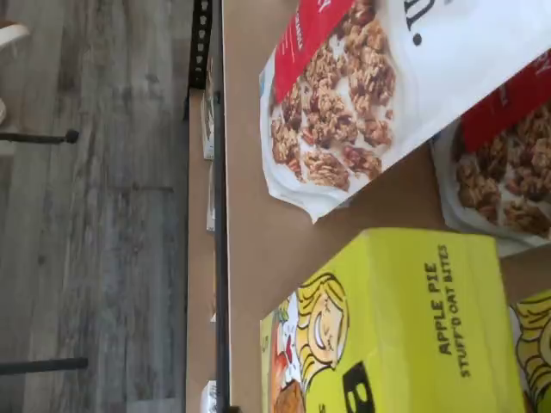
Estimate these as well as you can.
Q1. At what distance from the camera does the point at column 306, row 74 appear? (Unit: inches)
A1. 10.9 inches.

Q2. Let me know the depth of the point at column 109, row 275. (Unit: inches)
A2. 39.8 inches.

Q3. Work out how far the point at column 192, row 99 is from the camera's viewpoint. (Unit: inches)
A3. 43.9 inches.

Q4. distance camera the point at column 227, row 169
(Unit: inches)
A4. 13.3 inches.

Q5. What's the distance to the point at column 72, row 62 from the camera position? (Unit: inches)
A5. 46.7 inches.

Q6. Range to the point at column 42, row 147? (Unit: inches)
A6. 42.9 inches.

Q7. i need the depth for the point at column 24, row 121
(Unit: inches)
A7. 43.5 inches.

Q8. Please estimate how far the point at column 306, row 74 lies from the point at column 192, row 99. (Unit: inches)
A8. 34.7 inches.

